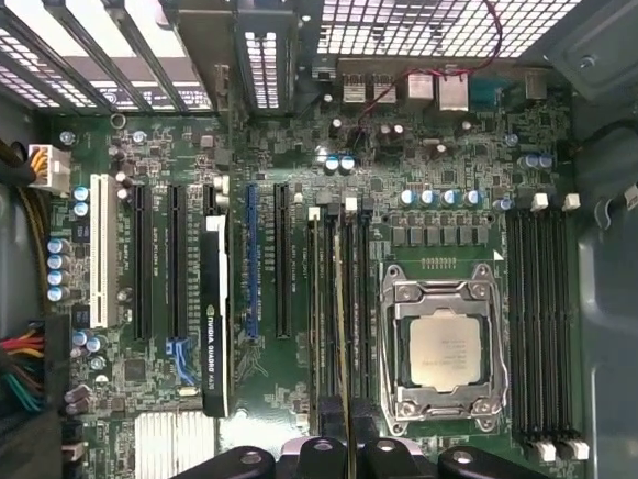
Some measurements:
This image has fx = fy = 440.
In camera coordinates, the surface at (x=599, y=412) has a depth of 25.8 cm.
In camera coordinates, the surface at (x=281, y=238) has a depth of 25.4 cm.
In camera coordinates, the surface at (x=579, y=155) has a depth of 27.1 cm.
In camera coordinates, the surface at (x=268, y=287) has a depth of 25.8 cm.
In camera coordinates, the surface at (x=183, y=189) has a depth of 25.3 cm.
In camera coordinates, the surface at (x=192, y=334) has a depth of 25.4 cm.
